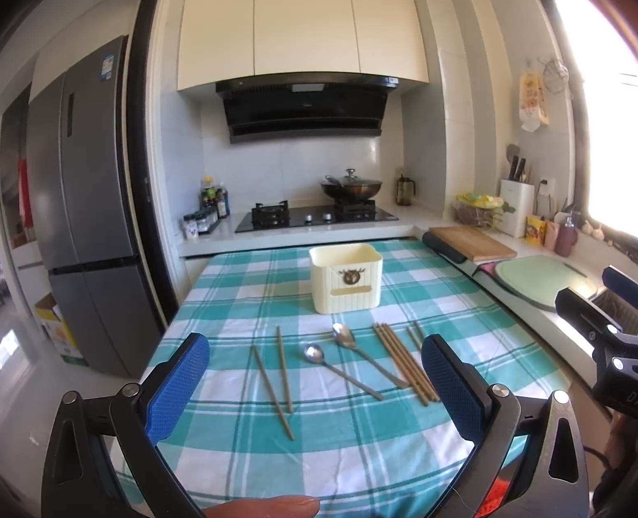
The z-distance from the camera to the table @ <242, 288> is 0.717 metres.
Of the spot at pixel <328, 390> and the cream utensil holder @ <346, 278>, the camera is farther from the cream utensil holder @ <346, 278>.
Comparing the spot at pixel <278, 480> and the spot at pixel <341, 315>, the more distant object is the spot at pixel <341, 315>.
